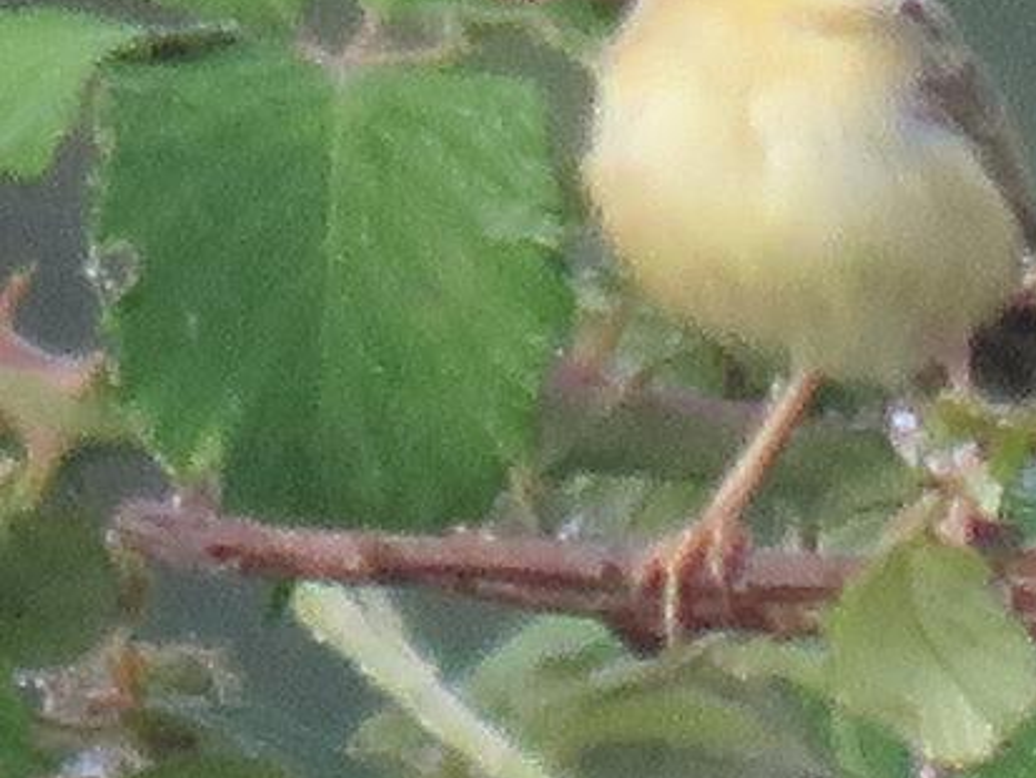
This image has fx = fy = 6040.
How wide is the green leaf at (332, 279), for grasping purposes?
4.3 cm
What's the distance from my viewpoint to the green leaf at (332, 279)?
53.1 cm
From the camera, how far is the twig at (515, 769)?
60.8 cm
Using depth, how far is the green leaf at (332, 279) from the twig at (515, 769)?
9.2 cm
